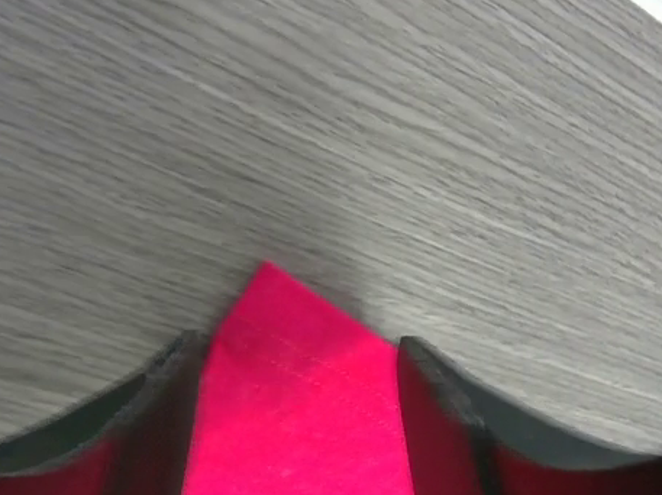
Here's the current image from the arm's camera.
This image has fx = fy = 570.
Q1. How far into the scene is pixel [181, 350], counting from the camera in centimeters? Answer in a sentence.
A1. Relative to the camera, pixel [181, 350] sits at a depth of 12.5 centimetres.

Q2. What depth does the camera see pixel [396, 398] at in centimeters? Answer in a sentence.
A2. The distance from the camera to pixel [396, 398] is 17.4 centimetres.

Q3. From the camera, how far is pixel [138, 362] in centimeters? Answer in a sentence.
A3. From where the picture was taken, pixel [138, 362] is about 15.0 centimetres away.

